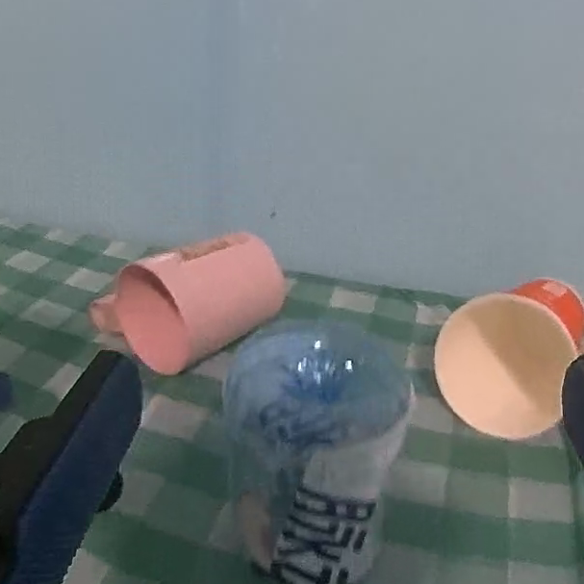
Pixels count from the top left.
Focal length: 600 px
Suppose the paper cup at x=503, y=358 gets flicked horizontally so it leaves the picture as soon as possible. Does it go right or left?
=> Right.
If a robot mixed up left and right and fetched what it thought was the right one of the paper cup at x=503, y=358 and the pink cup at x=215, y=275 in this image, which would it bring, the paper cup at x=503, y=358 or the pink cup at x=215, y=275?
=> The pink cup.
